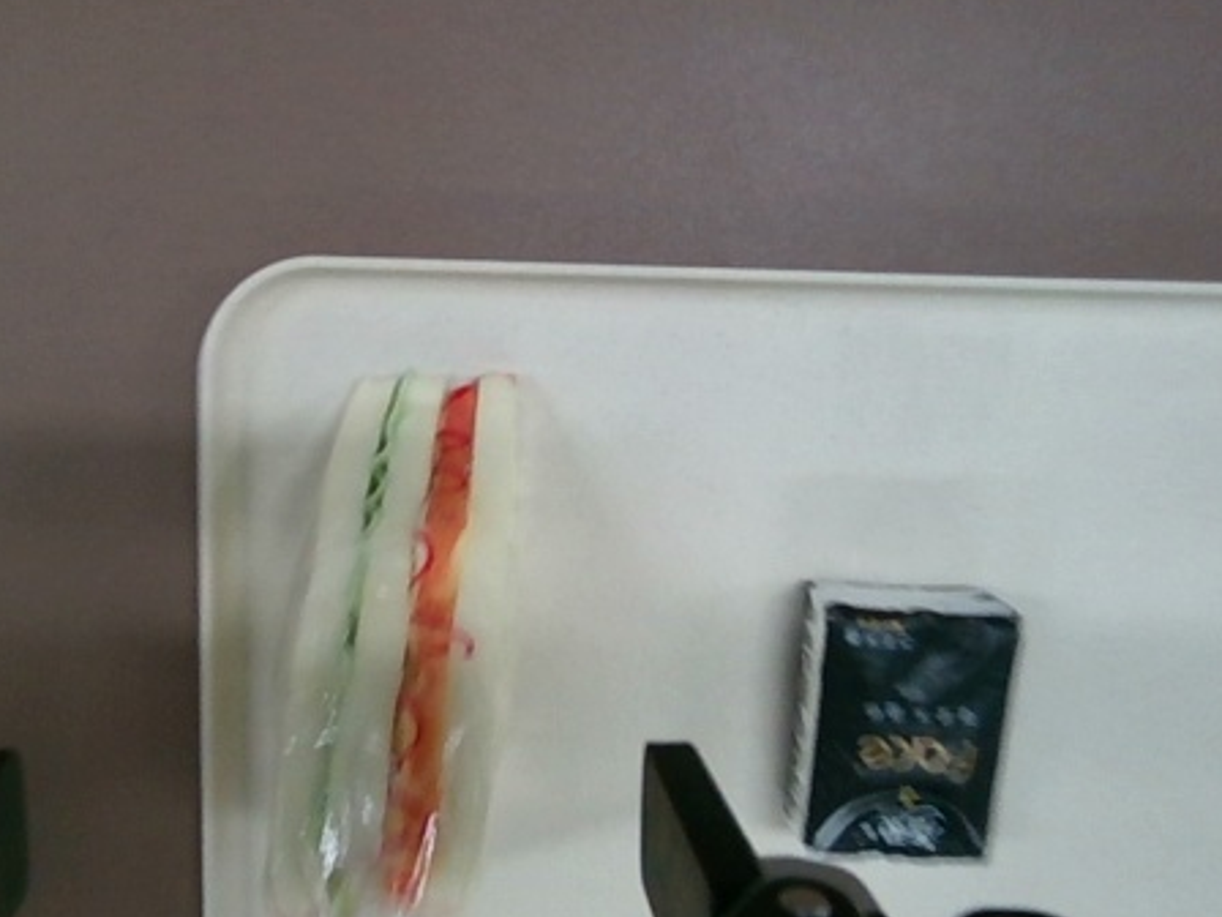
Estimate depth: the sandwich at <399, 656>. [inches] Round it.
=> 10 in
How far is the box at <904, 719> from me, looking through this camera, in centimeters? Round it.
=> 29 cm
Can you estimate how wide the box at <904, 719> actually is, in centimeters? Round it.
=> 6 cm
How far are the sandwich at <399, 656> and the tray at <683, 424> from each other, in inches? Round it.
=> 4 in
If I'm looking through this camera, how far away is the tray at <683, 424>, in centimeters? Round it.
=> 31 cm
